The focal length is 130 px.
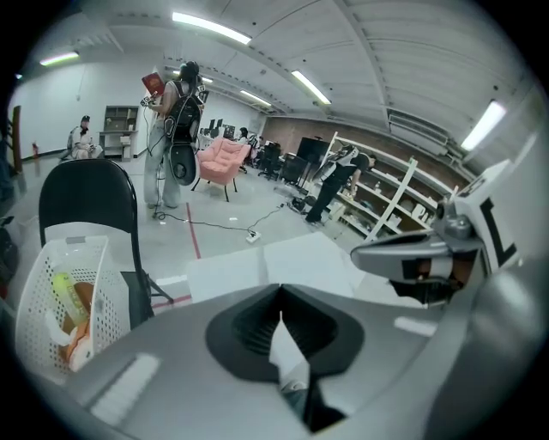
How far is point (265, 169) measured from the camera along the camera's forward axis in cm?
443.1

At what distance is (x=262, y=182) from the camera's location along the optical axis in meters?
3.482

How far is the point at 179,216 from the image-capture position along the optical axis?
3.939 ft

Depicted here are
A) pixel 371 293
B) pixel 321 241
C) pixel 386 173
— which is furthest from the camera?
pixel 386 173

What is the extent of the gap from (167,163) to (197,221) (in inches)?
27.41

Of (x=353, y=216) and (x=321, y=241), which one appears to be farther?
(x=353, y=216)

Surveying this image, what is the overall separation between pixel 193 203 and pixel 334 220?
9.198ft

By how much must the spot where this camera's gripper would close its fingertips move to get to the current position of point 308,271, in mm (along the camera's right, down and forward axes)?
(145, 216, 527)

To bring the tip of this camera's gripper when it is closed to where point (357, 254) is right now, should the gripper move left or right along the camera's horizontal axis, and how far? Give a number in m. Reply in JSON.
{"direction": "right", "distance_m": 0.088}

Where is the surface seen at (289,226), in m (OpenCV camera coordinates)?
(0.156, 0.092, 1.893)

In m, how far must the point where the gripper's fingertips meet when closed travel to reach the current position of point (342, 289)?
0.674

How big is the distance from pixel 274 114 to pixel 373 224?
593.5cm

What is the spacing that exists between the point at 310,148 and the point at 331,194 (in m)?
2.533

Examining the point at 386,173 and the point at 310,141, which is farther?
the point at 310,141

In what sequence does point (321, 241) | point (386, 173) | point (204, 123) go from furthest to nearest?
point (204, 123) > point (386, 173) > point (321, 241)

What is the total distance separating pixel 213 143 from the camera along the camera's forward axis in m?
1.829

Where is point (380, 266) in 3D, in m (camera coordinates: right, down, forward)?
(0.108, 0.050, 0.112)

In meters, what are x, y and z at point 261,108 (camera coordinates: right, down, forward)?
(-0.780, -4.904, 4.627)

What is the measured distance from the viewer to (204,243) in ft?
3.496

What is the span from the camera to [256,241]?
1.362 meters

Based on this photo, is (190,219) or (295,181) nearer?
(190,219)

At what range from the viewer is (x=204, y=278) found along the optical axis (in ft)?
1.355

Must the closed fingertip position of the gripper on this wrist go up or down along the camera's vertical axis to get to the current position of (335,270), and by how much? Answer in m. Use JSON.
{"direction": "down", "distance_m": 0.251}

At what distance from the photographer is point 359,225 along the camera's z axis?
269.1 centimetres

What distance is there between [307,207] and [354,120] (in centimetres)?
296.3

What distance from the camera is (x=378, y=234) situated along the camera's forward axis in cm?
245.7

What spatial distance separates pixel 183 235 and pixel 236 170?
1236 mm
